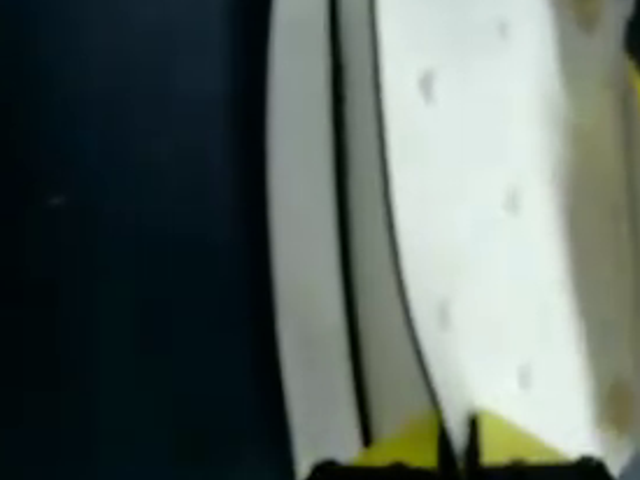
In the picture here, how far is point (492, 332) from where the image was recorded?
116mm

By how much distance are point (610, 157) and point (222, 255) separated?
5.43 inches

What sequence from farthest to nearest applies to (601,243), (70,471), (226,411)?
(601,243)
(226,411)
(70,471)

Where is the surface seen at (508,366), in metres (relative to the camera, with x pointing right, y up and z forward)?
(0.047, -0.033, 0.118)

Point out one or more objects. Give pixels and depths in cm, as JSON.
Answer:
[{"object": "bag panel", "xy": [480, 136], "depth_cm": 12.1}]

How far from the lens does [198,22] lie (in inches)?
5.26

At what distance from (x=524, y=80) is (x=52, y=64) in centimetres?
13.5

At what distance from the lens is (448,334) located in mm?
106

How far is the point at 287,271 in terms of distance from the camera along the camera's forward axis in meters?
0.13

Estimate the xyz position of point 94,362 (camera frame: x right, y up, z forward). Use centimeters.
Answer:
(-5.7, -2.9, 11.1)

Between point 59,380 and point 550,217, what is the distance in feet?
0.47

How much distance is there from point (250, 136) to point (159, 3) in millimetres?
49

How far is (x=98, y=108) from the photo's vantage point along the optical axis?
0.387 ft

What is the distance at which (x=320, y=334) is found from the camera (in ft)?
0.43

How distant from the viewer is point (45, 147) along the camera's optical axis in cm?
11.0

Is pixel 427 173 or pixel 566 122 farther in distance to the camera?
pixel 566 122

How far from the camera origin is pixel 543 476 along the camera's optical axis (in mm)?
72

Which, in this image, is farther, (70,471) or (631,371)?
(631,371)
